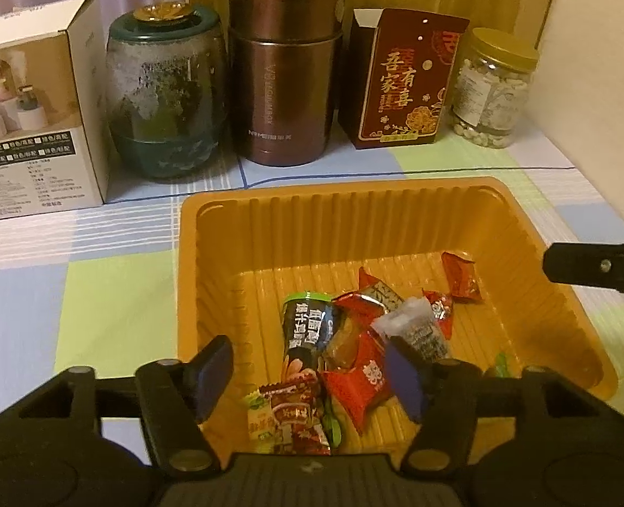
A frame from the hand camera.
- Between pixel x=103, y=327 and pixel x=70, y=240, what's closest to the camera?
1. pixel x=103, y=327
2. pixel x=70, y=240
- 1
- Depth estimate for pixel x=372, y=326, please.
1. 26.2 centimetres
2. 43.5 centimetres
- 1
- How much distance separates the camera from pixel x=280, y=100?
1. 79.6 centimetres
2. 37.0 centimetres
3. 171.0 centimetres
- 2
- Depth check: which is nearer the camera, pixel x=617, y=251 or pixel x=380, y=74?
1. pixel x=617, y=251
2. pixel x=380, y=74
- 1
